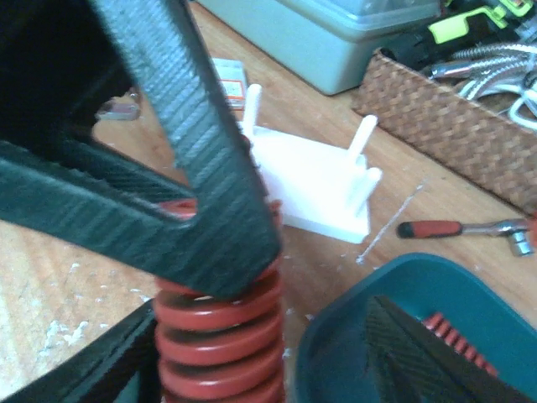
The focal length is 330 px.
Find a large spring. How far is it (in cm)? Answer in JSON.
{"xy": [221, 348], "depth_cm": 6.2}
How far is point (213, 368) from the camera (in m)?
0.07
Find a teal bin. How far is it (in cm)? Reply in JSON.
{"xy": [425, 285], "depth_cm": 24.9}
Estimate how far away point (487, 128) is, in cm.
36.0
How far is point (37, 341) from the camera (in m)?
0.21
